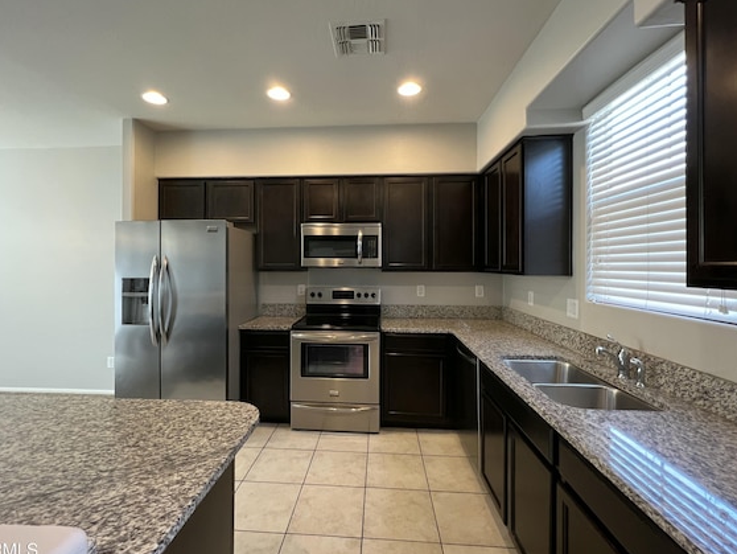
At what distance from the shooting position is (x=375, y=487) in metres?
2.32

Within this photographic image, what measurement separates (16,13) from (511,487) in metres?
3.41

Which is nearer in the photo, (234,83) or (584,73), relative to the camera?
(584,73)

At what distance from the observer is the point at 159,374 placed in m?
2.83

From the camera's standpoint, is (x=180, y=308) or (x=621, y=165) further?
(x=180, y=308)

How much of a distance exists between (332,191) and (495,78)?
161cm

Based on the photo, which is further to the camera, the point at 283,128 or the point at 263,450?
the point at 283,128

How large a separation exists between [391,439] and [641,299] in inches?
78.7

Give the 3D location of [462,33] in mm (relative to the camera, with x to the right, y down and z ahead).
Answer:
(519, -1353, 1944)

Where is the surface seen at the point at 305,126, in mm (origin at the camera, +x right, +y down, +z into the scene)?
(-601, -1430, 3287)

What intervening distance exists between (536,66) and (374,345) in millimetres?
2201

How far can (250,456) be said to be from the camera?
264 cm

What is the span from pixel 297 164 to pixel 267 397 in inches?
84.1

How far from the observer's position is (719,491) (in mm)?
920

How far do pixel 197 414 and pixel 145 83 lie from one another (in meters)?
2.42

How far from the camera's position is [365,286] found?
3579 mm

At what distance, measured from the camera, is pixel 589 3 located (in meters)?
1.51

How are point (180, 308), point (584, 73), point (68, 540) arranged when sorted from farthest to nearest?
point (180, 308)
point (584, 73)
point (68, 540)

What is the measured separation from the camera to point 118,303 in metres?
2.83

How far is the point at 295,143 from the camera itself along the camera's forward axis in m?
3.33

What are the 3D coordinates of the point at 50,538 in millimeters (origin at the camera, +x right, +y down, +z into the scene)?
(-386, 316, 430)

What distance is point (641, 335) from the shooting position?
70.3 inches

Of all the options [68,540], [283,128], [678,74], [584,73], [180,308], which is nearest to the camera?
[68,540]
